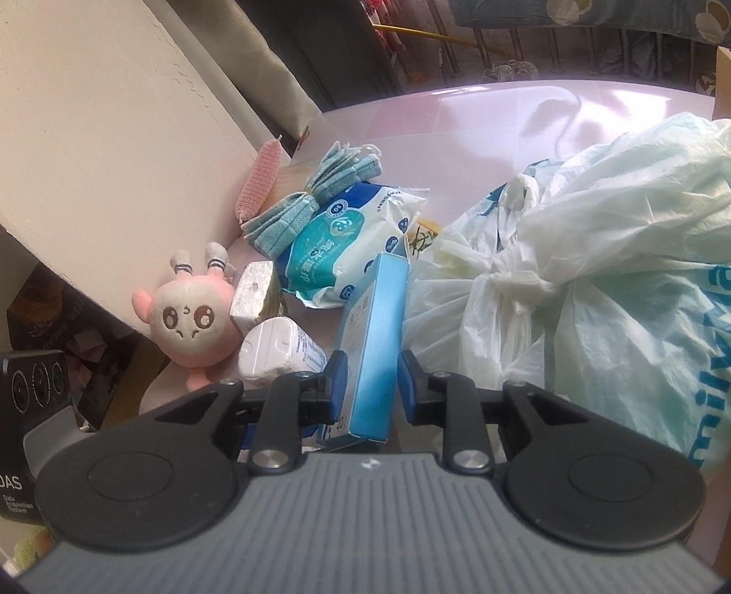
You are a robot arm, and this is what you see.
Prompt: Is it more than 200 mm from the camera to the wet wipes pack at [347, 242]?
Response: yep

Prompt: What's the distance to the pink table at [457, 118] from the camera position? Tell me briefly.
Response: I'd say 361 mm.

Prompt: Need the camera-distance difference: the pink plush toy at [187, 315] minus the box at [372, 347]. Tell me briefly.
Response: My estimate is 117 mm.

